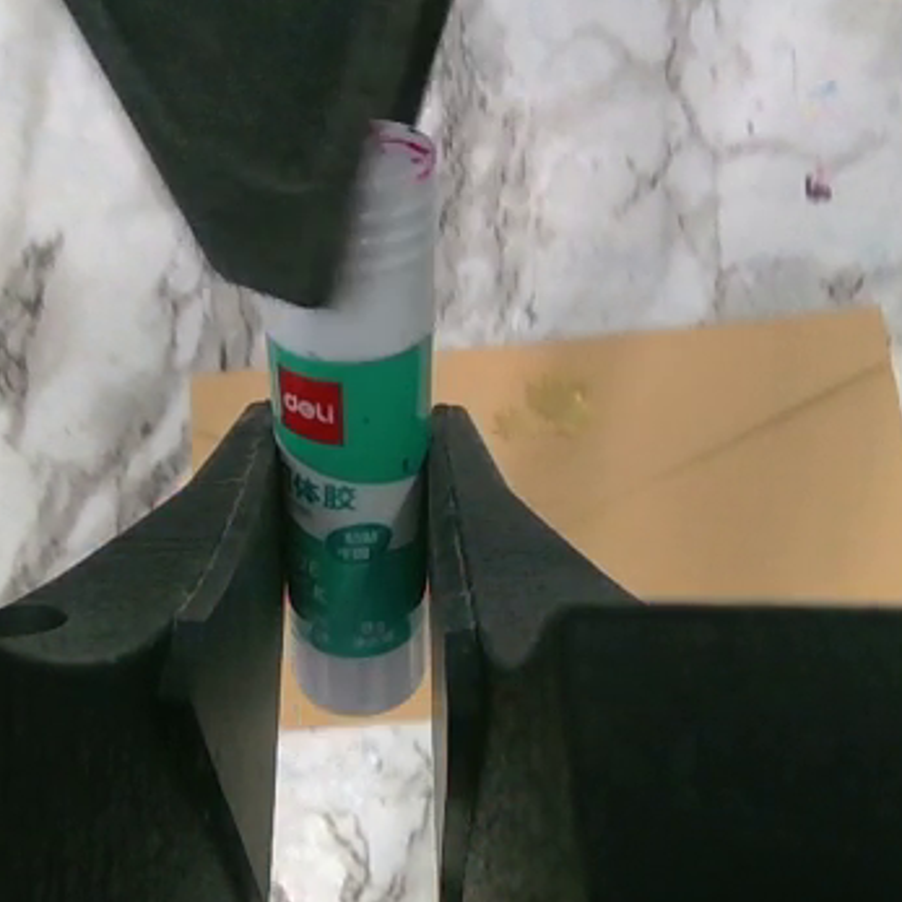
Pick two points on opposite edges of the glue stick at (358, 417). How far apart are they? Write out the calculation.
True span ≈ 1.8 cm
Opposite edges: (274, 416), (427, 419)
Apparent span = √((427 − 274)² + (419 − 416)²) = 153 px
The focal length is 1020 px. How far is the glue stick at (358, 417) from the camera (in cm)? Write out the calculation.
Depth = focal length × true span / apparent span = 1020 × 1.8 / 153 = 12.0 cm
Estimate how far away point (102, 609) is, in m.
0.077
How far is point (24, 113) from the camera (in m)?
0.373
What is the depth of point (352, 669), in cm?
13.5
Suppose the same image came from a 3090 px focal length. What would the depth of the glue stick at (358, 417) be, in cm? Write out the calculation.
Depth = focal length × true span / apparent span = 3090 × 1.8 / 153 = 36.4 cm
